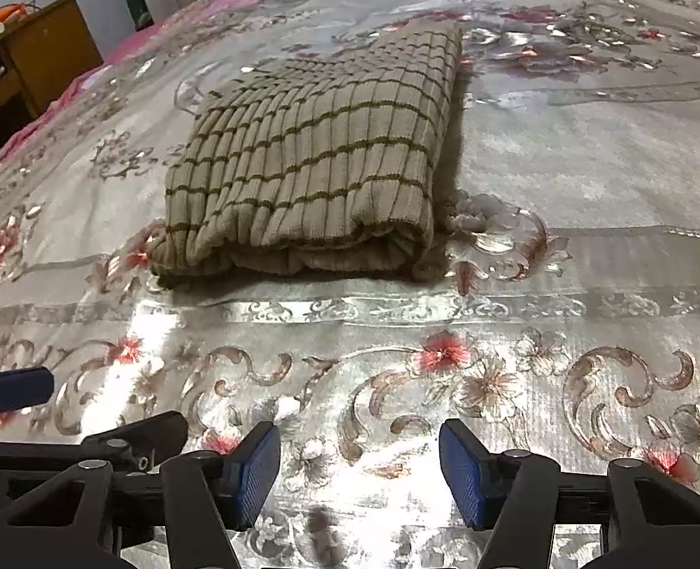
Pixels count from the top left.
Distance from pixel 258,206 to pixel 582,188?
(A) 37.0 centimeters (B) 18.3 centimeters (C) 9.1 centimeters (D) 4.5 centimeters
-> B
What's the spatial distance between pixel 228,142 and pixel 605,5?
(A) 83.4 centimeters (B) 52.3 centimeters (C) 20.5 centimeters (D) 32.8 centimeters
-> B
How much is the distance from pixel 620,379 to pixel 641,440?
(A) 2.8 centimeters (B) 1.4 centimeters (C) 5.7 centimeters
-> A
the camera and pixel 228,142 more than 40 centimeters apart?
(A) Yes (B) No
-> B
